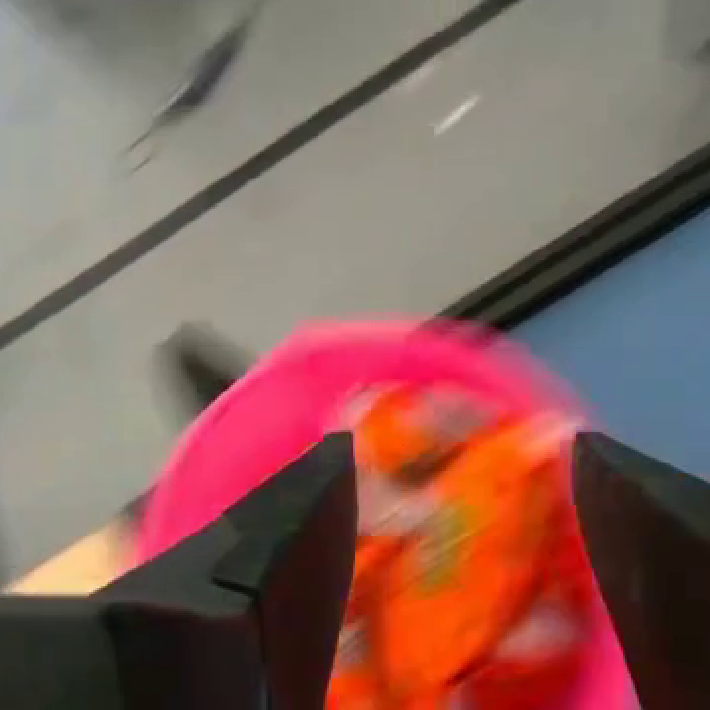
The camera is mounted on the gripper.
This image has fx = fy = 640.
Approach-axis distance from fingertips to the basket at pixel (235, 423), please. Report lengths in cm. The basket at pixel (235, 423) is 9.2 centimeters ahead.
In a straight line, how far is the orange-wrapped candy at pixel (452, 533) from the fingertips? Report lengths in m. I'd put it at 0.070 meters.
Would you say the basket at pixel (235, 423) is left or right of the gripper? Hmm, left.
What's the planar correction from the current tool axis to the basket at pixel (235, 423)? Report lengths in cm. The gripper should go 6.6 centimeters left and 3.5 centimeters down.
